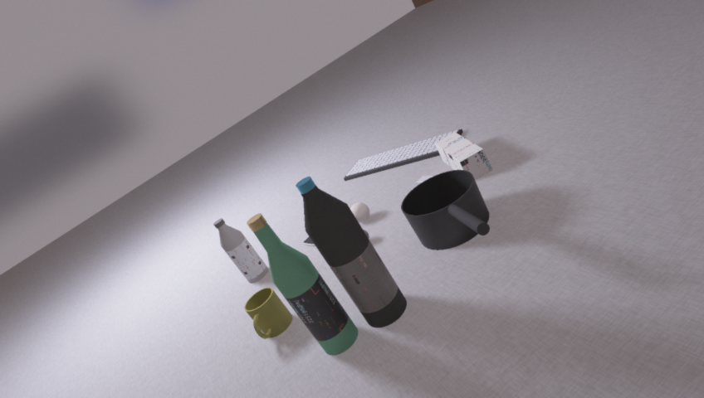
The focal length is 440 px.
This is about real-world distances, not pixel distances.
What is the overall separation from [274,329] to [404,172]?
2.149 feet

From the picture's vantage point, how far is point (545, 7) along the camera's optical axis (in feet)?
7.530

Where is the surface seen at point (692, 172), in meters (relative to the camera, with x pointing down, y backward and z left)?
(-0.045, -0.758, -0.582)

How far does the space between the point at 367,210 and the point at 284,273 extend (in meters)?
0.504

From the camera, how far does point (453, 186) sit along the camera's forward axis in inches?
40.81

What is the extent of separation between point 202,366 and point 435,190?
688 millimetres

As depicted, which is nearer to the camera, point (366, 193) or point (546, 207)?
point (546, 207)

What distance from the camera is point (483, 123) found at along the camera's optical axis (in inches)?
55.49

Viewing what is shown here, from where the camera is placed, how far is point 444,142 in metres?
1.269

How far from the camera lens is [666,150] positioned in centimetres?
84.3

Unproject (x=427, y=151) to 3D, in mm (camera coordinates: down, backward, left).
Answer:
(-152, -1411, -239)

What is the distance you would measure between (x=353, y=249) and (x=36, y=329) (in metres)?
2.044

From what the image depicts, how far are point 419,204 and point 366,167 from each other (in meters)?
0.551

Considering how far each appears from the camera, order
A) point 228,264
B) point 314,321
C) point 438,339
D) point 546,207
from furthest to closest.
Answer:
point 228,264
point 546,207
point 314,321
point 438,339

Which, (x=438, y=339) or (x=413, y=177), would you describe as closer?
(x=438, y=339)

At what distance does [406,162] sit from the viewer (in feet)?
4.740

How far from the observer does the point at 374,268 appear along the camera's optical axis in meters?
0.792

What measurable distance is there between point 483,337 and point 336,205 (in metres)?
0.316

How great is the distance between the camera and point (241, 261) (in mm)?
1253

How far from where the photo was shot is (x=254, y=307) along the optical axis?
3.350 ft

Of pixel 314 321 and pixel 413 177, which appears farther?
pixel 413 177

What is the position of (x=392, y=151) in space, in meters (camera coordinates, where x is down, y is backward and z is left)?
(-0.170, -1.580, -0.143)

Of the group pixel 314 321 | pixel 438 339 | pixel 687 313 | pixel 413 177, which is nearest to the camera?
pixel 687 313
